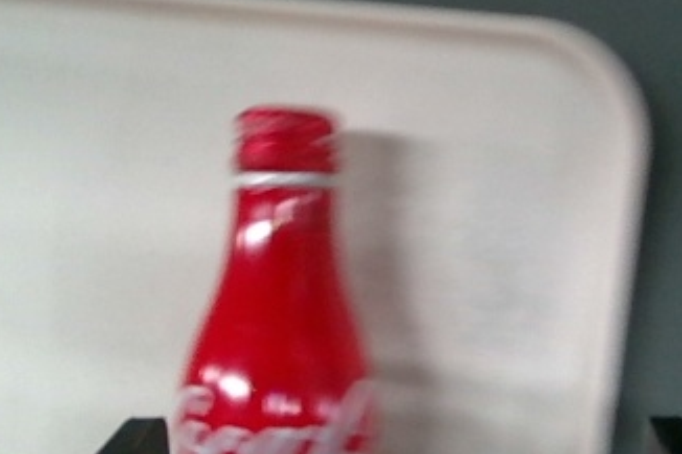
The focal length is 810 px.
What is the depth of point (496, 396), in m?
0.235
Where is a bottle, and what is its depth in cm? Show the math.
Position in the image: (275, 417)
Edge pixels: (183, 381), (369, 381)
Apparent size = 369 - 183 = 186 px
Real size: about 4.6 cm
Depth = focal length * real size / apparent size = 810 * 4.6 / 186 = 20.0 cm
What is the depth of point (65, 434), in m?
0.260
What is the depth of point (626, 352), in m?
0.230
